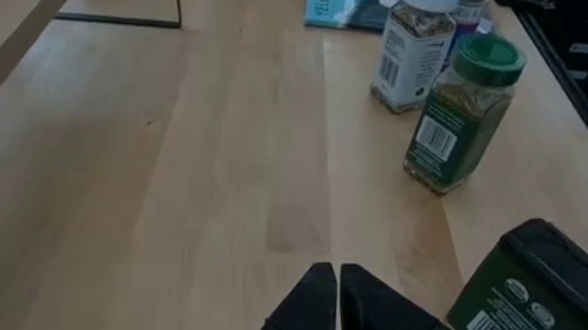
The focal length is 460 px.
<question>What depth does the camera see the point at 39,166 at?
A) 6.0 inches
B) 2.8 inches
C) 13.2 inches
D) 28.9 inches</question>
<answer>C) 13.2 inches</answer>
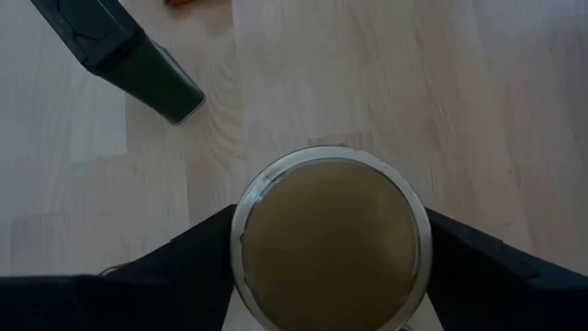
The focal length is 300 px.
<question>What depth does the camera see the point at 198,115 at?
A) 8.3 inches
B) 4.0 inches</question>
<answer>A) 8.3 inches</answer>
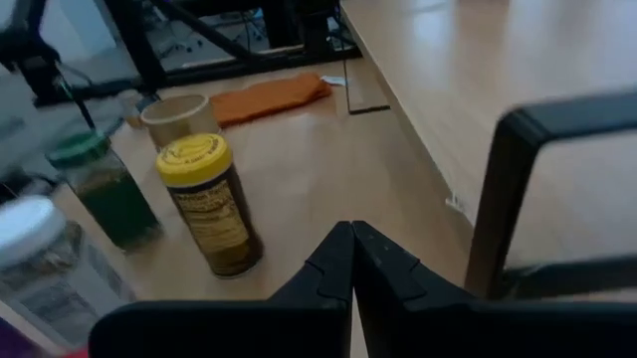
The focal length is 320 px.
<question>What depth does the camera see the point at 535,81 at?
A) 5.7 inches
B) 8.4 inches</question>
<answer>A) 5.7 inches</answer>
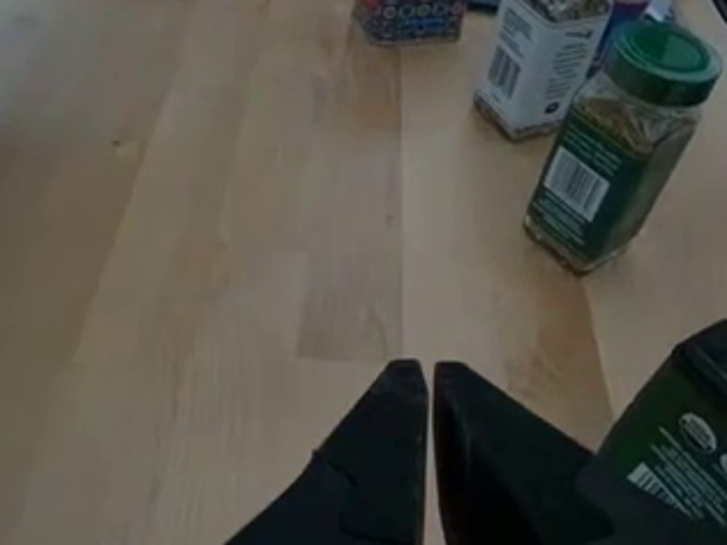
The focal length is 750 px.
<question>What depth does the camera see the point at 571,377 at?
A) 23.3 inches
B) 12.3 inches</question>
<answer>B) 12.3 inches</answer>
